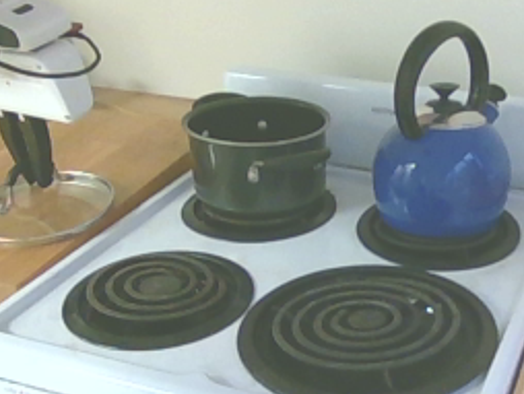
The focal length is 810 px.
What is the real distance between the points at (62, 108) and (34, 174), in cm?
13.1
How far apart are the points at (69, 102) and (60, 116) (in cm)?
2.1
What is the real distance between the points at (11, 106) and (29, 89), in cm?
4.3
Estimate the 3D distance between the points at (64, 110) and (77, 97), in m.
0.02
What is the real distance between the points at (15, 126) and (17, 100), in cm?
5.6
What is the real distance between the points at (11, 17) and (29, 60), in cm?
4.2
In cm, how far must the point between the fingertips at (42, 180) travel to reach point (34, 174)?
2.0
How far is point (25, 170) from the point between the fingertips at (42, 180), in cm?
2.3
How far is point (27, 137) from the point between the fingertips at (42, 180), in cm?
6.6
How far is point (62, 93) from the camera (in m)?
0.80
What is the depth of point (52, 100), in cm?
81.2
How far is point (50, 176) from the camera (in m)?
0.92
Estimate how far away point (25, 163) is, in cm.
90.9
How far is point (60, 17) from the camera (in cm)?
79.4
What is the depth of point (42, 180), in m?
0.91
